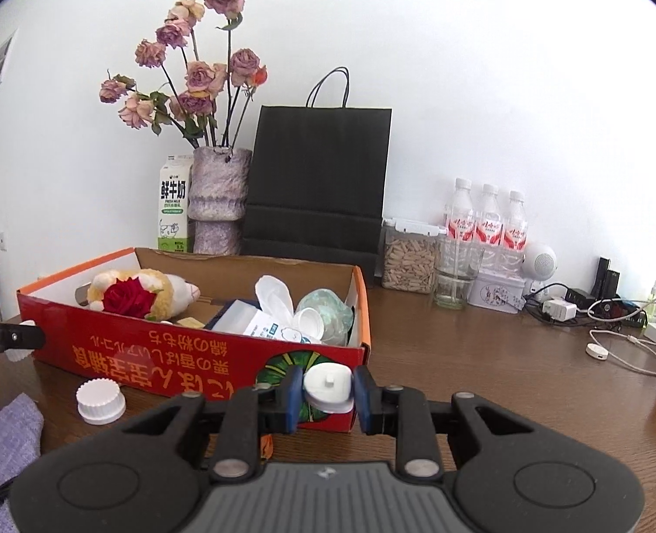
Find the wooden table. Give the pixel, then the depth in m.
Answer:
(501, 374), 0.303 m

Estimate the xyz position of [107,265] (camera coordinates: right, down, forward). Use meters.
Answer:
(-0.287, -0.008, 0.354)

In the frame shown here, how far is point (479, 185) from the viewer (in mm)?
607

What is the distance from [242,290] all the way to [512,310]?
0.46m

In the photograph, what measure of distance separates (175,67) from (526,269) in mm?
973

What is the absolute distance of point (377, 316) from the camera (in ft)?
1.46

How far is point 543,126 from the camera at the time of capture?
562 millimetres

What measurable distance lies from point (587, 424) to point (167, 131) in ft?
3.15

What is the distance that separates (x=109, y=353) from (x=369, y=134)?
0.50 meters

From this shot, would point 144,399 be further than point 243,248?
No

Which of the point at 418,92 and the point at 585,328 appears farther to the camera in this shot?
the point at 418,92

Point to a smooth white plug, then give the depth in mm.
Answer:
[328, 387], 120 mm

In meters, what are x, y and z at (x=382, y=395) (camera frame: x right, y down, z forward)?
(0.018, 0.041, 0.096)

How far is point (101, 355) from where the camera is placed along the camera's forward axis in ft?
0.67

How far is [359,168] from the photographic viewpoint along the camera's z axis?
548mm

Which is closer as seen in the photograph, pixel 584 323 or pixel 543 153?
pixel 584 323

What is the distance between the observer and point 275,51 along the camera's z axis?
0.63 meters

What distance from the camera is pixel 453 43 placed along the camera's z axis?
1.840ft

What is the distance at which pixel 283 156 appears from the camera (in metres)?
0.57
